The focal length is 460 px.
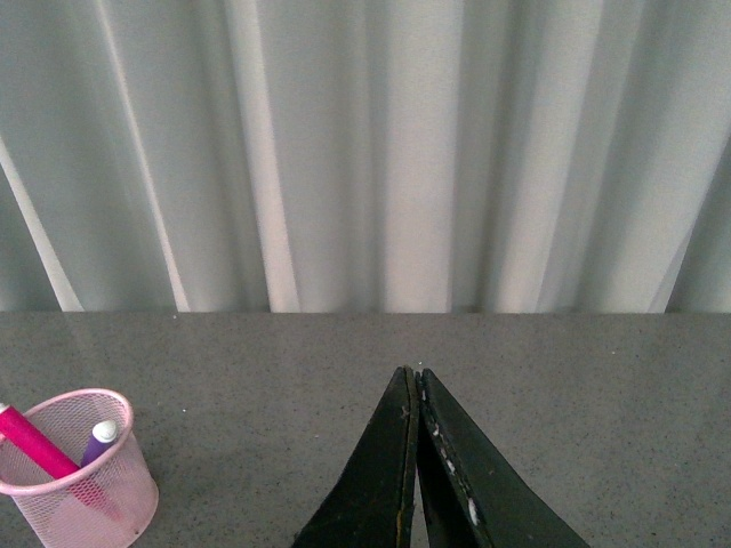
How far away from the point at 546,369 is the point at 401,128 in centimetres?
32.1

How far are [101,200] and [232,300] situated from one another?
0.215 m

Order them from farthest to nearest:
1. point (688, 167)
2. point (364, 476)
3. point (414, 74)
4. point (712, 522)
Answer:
point (688, 167)
point (414, 74)
point (712, 522)
point (364, 476)

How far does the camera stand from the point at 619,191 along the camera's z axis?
575 millimetres

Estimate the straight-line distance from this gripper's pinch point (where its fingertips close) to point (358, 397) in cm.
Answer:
39.9

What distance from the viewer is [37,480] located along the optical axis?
1.057 ft

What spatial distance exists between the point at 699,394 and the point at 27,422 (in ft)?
2.022

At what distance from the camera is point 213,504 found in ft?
1.230

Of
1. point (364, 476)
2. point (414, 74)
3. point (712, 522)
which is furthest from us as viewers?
point (414, 74)

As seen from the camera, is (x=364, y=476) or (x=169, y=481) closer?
(x=364, y=476)

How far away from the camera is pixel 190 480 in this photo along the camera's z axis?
395 mm

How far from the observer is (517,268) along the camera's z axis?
602 mm

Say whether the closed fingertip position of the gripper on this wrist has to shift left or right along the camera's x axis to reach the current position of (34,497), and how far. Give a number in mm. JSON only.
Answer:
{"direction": "left", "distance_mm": 219}

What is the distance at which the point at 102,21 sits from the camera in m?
0.446

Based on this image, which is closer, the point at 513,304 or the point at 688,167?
the point at 688,167

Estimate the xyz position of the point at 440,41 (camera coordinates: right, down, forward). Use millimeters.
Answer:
(75, -240, 455)

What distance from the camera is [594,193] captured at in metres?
0.576

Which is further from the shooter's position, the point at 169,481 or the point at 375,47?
the point at 375,47

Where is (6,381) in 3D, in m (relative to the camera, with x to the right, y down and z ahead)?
(-0.411, 0.117, 0.515)

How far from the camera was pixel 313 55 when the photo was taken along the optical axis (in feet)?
1.563

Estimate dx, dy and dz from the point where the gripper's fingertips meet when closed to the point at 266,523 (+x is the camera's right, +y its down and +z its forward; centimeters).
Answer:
(-8.7, 17.2, 25.8)

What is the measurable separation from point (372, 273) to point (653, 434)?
14.81 inches

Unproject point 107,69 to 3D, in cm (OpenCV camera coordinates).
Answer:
(-28.1, -23.0, 49.2)

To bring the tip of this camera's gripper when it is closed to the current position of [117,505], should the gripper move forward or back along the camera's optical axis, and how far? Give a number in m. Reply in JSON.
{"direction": "forward", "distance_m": 0.228}

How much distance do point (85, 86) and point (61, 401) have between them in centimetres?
37.9

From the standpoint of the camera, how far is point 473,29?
468mm

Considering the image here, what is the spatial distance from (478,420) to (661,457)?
16.5 cm
